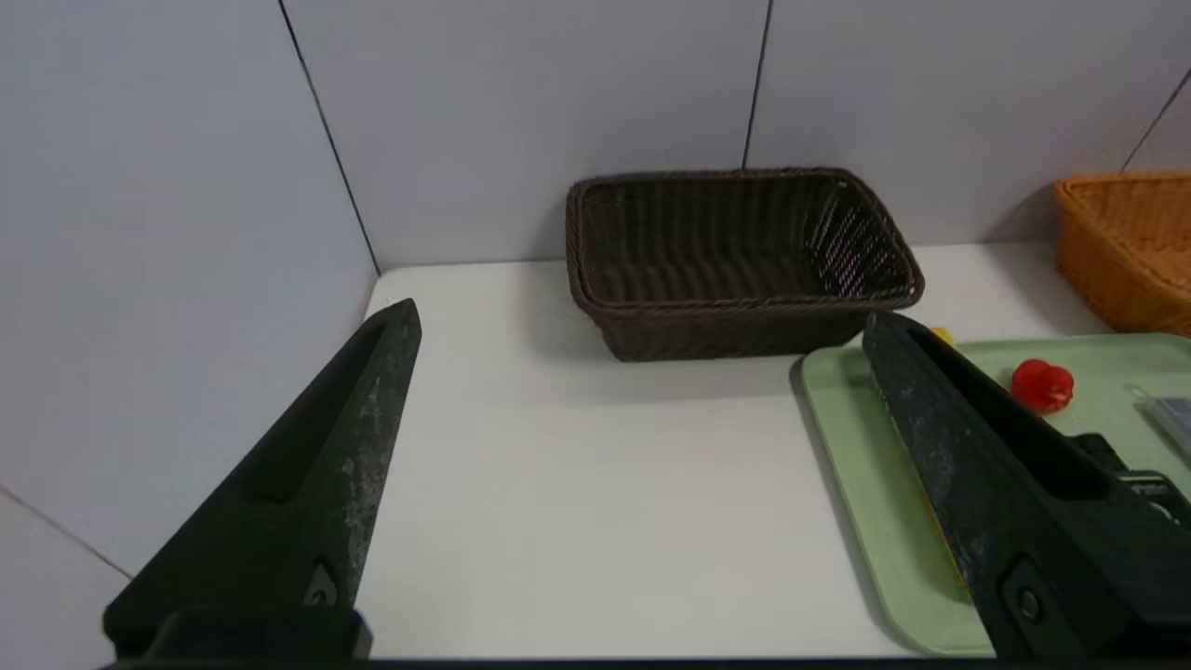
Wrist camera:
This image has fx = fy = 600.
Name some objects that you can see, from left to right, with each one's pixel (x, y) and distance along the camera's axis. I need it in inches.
dark brown wicker basket: [693, 265], 25.4 in
green tray: [917, 588], 16.1 in
red pepper: [1042, 387], 19.5 in
black plastic object: [1056, 556], 2.8 in
orange wicker basket: [1125, 245], 21.3 in
gray object: [1173, 414], 19.2 in

